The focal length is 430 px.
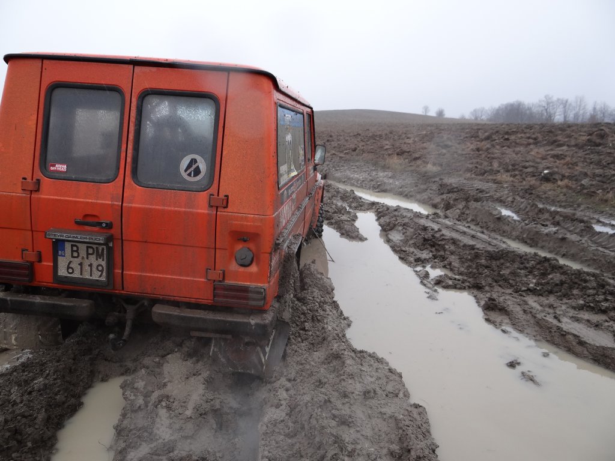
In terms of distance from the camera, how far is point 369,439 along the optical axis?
286cm

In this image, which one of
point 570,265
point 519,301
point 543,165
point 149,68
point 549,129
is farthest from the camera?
point 549,129

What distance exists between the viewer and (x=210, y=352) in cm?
328

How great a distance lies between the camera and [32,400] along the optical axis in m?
3.04

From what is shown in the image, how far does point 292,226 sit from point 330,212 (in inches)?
270

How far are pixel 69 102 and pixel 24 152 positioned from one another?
18.2 inches

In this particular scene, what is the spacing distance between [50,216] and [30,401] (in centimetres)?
132

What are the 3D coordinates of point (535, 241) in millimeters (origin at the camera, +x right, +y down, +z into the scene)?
(4652, 215, 8734)

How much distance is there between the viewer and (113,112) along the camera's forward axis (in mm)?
2965

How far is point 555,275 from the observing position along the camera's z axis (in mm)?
6430

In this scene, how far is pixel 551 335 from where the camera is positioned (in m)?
5.05

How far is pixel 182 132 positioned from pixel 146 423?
1973mm

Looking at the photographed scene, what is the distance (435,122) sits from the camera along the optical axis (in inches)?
2039

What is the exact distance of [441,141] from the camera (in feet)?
69.8

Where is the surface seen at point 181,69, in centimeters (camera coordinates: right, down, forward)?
(-85, -109, 288)

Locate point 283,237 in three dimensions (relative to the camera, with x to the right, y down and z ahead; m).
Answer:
(-0.18, 0.05, 3.34)

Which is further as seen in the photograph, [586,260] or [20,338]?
[586,260]

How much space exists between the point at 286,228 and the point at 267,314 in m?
0.78

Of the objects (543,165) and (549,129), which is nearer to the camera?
(543,165)

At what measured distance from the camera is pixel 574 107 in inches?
2938

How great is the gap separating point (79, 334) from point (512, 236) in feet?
27.7

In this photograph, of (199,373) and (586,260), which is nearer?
(199,373)

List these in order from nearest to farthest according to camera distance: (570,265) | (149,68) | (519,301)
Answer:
1. (149,68)
2. (519,301)
3. (570,265)
